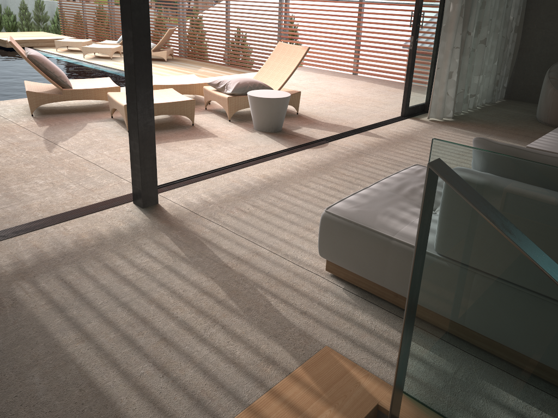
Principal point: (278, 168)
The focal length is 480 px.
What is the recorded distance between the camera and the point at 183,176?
3.87 m

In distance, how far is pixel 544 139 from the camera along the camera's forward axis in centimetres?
437

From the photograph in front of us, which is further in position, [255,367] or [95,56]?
[95,56]

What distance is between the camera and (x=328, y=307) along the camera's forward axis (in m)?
2.27

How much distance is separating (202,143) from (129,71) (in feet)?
5.94

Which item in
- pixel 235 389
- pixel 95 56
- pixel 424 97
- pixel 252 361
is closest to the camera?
pixel 235 389

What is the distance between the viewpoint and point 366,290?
7.84ft

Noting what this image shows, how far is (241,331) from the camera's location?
2.08 m

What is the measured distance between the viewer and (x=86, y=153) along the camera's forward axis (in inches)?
170

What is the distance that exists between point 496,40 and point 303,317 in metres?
5.79

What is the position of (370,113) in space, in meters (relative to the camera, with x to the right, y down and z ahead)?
(1.20, -0.72, 6.30)

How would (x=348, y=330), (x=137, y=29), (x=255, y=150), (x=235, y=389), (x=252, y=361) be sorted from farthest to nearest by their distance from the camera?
(x=255, y=150)
(x=137, y=29)
(x=348, y=330)
(x=252, y=361)
(x=235, y=389)

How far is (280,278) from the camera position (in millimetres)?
2486

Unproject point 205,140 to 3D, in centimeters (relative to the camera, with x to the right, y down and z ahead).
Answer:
(-74, -29, 484)

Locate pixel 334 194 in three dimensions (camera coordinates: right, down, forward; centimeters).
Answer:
(41, 19, 359)

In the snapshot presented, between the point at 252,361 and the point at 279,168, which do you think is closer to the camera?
the point at 252,361

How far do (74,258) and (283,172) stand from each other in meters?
1.85

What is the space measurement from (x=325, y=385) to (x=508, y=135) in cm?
453

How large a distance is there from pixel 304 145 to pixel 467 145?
5.66 ft

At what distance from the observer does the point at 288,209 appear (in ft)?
10.8

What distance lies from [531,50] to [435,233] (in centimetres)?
680

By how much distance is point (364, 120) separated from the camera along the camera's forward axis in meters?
5.91

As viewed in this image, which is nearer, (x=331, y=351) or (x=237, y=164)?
(x=331, y=351)
